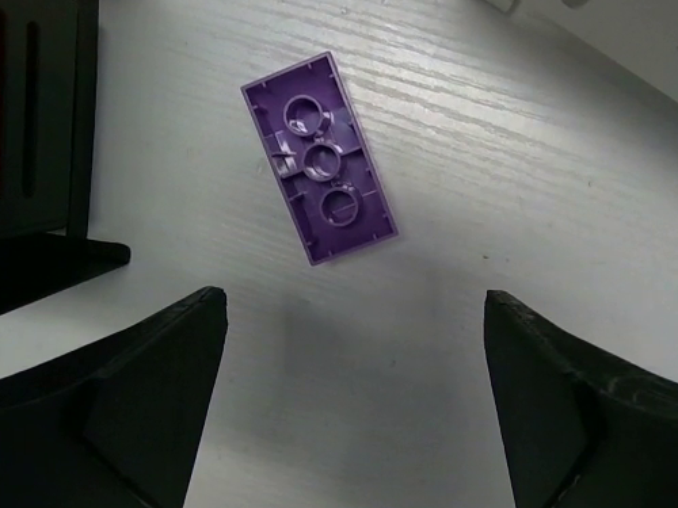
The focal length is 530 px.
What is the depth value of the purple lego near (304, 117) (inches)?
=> roughly 7.0 inches
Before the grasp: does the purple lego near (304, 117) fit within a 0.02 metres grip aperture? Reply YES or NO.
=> NO
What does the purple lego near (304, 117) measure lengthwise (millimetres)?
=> roughly 64 millimetres
